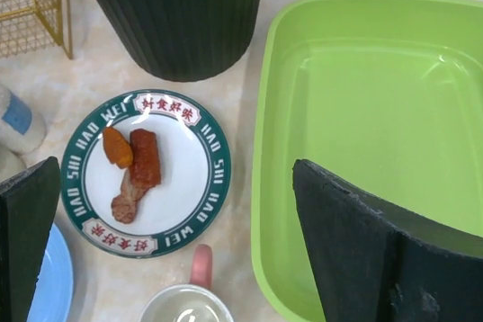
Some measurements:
With the gripper as reference, the white plate seen at (164, 104) sits to the left.
Measured along the approach axis, the fingertips are short of the white plate seen at (164, 104) by 0.24 meters.
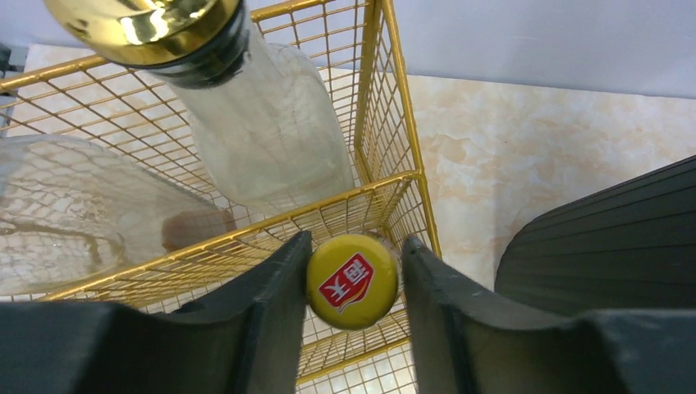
With the gripper as reference, the gold cap seen at (164, 29) sits to the left.
